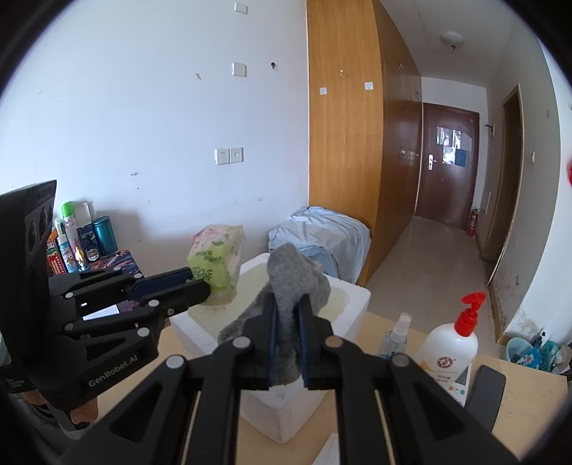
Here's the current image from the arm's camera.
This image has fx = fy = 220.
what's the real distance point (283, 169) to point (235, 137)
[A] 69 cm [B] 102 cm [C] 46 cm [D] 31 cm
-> [C] 46 cm
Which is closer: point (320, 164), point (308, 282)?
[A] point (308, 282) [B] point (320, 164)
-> [A] point (308, 282)
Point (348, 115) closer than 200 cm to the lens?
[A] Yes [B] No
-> [A] Yes
